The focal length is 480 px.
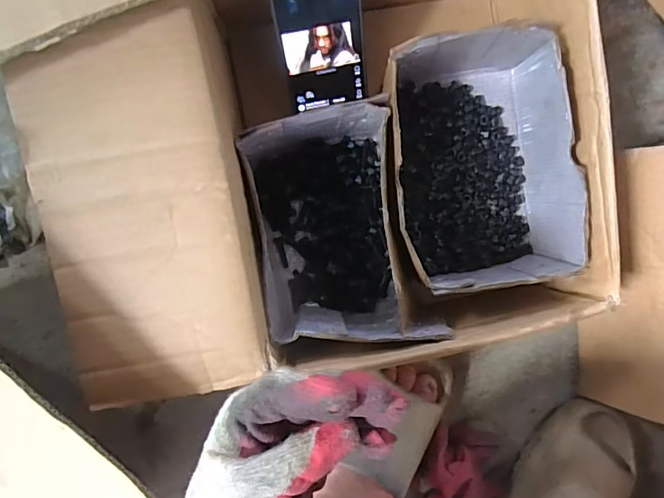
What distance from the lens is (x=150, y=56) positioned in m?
0.332

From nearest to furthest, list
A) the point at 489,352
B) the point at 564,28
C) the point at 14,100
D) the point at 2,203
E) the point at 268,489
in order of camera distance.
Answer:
the point at 268,489 → the point at 14,100 → the point at 564,28 → the point at 2,203 → the point at 489,352

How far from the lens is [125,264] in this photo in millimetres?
356

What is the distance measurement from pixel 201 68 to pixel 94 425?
349 mm

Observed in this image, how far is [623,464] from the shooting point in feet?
1.631

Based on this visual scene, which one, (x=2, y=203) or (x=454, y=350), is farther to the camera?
(x=2, y=203)

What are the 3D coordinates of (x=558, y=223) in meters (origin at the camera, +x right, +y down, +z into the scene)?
(0.211, -0.024, 0.431)

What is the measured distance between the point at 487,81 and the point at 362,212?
184 millimetres

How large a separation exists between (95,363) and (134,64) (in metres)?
0.216

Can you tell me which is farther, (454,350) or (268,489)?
(454,350)

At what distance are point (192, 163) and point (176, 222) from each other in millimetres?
44

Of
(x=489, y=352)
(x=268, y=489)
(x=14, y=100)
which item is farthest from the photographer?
(x=489, y=352)

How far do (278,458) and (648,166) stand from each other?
392mm

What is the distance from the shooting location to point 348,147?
46.3 centimetres

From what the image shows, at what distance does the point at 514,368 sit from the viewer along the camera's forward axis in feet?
1.701

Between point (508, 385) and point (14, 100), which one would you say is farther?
point (508, 385)

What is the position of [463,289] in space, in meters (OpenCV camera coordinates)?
(0.109, 0.033, 0.387)

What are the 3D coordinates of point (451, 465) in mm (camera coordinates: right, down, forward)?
(120, 216, 468)

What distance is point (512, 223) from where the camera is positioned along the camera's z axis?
18.85 inches

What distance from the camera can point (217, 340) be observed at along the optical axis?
355 mm

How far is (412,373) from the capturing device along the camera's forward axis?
0.476m

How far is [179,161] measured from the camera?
34.6cm

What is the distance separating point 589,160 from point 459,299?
17.5 centimetres
